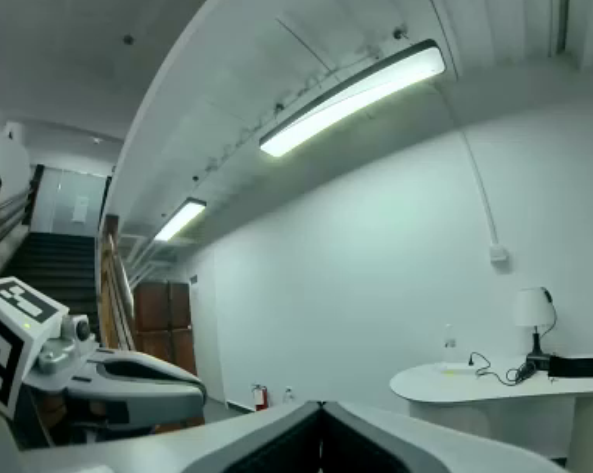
hey which is further back, point (298, 191) or point (357, 255)
(a) point (357, 255)
(b) point (298, 191)
Answer:
(b) point (298, 191)
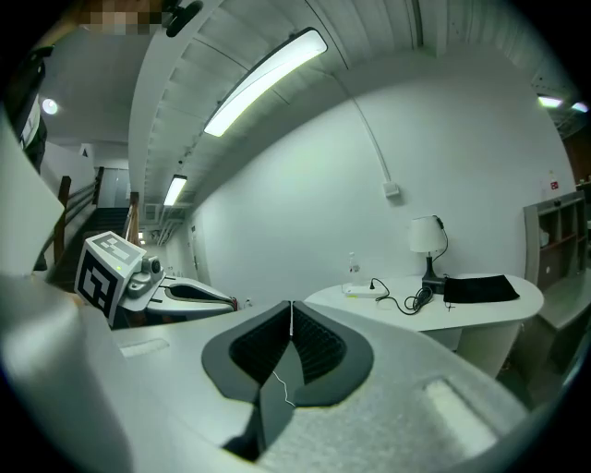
hey which is further back, point (301, 175) or point (386, 140)
(a) point (386, 140)
(b) point (301, 175)
Answer:
(b) point (301, 175)
